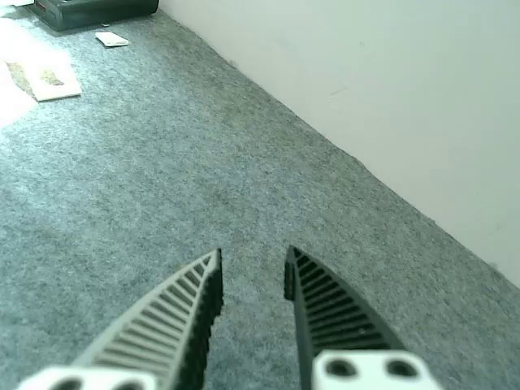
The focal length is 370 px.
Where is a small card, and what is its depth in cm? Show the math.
Location: (110, 40)
Edge pixels: (98, 39), (125, 39)
Apparent span = 125 − 98 = 27 px
Actual span ≈ 2.8 cm
Depth = focal length × actual span ÷ apparent span = 370 × 2.8 ÷ 27 = 38.4 cm
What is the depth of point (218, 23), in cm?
45.5
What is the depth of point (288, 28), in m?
0.413
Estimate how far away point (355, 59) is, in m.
0.390
